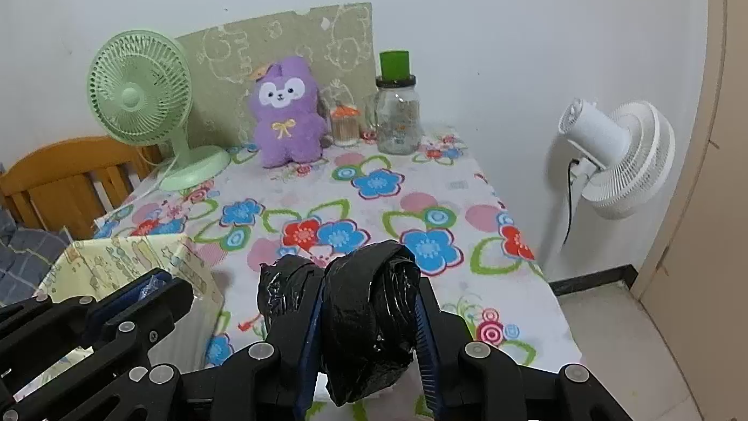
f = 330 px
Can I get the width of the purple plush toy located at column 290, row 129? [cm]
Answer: 11.6 cm
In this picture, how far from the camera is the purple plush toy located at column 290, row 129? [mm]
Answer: 590 mm
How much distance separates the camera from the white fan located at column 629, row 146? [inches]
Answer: 21.2 in
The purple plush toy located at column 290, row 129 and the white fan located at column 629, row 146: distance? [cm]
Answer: 70.2 cm
